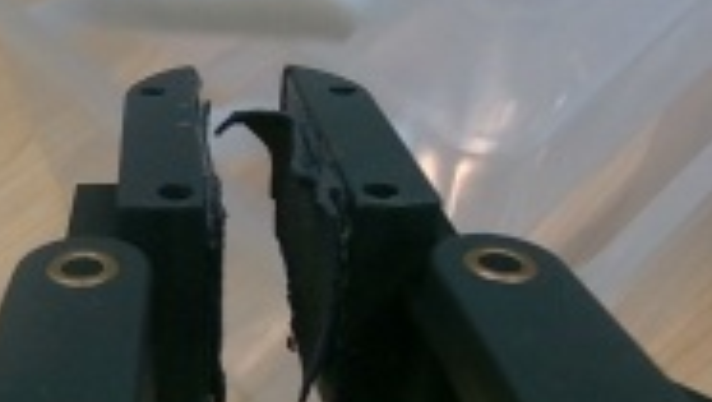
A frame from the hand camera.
Find the distance between the point at <656, 346> and the camera.
Options: 8.2 cm | 14.3 cm | 24.9 cm | 43.3 cm
24.9 cm
What is the distance between the point at <369, 388> and the point at <656, 346>, measured point to point?
Options: 17.4 cm | 33.0 cm
17.4 cm
How far does the point at <377, 312> lie from the point of view of this shot?
Options: 9.1 cm | 4.4 cm | 2.2 cm
9.1 cm
From the camera's point of view, is the point at <530, 277> or the point at <21, 193> farther away?
Options: the point at <21, 193> | the point at <530, 277>
the point at <21, 193>
distance camera the point at <369, 388>
Options: 9.4 cm | 15.7 cm
9.4 cm
What's the length of the vector from the point at <377, 312> to the point at <530, 277> (centimeters)?
1.7 cm.
Depth of the point at <461, 361> from the viewer?
Options: 31.4 cm | 7.6 cm | 12.2 cm | 19.6 cm
7.6 cm
